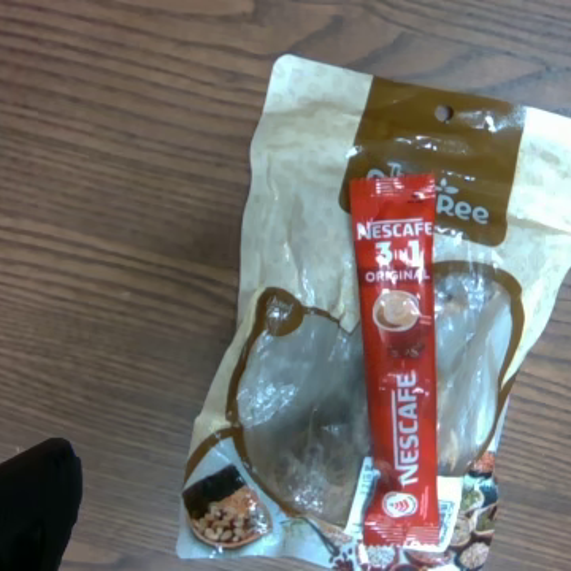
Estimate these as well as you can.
Query: Camera's-eye view: which sideways move, right or left, would risk hitting the snack pouch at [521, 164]?
Result: right
Query: If a curtain were drawn across the photo starting from the right edge, would the snack pouch be hidden before the centre is?
Result: yes
